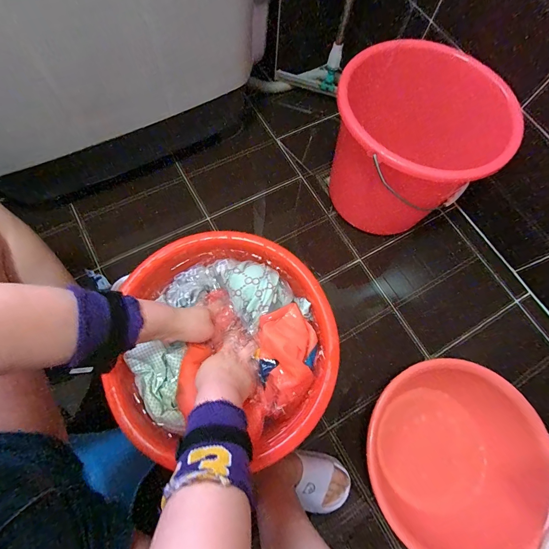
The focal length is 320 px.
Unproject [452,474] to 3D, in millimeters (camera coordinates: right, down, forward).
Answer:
(380, 428, 673)

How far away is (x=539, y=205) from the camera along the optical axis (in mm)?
826

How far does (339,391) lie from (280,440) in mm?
359

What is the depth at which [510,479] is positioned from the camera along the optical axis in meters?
0.63

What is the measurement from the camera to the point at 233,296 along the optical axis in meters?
0.52

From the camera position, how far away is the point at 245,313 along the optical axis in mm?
519

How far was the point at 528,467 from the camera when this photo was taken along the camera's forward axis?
0.62m

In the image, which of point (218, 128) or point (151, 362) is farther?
point (218, 128)

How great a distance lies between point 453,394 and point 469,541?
26.2 cm

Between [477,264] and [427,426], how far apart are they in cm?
46.1

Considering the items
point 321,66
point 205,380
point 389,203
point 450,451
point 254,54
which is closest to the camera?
point 205,380

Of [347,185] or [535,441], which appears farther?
[347,185]

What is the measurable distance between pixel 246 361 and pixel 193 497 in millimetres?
231

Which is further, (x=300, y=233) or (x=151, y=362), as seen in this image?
(x=300, y=233)

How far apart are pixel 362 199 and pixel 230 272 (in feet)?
1.56

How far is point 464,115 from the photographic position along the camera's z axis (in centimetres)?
64.7

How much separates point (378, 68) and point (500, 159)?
1.012 ft

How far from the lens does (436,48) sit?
65.8 centimetres

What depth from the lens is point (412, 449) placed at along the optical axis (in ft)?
2.33

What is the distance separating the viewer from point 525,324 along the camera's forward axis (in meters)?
0.83

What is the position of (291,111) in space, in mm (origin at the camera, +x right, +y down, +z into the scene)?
(58, -552, 1065)

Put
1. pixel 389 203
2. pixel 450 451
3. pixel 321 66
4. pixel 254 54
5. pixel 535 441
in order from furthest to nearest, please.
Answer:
pixel 321 66 → pixel 254 54 → pixel 389 203 → pixel 450 451 → pixel 535 441

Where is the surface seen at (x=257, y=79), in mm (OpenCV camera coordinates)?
(-54, -613, 992)
